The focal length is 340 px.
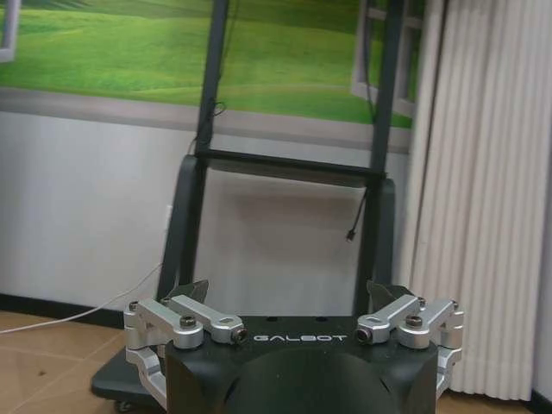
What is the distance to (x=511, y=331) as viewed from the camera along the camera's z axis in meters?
0.91

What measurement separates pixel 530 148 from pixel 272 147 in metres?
0.74

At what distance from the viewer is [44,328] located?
1.06 meters

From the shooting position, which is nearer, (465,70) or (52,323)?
(465,70)

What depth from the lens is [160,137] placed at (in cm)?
113.2

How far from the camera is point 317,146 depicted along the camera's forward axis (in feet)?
3.62

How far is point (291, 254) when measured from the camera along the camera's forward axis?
110.8 centimetres

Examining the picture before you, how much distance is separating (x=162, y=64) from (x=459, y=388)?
1341 mm

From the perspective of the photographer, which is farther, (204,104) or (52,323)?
(52,323)

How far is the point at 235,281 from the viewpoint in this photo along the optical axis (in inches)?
43.95

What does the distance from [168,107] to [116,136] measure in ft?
0.67

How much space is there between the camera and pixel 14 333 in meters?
1.00

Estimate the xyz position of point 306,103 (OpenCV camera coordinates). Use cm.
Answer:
(11.4, -35.1, 110.6)

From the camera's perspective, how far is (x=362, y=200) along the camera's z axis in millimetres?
1008

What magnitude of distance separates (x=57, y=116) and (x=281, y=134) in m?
0.78

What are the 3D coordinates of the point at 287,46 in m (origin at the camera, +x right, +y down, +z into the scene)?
(0.052, -0.543, 1.110)

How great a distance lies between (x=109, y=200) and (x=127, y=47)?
1.731ft

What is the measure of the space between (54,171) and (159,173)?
37.2 centimetres

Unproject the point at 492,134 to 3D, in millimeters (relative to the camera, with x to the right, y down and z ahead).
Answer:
(615, -209, 932)

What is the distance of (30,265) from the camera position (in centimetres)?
115.4
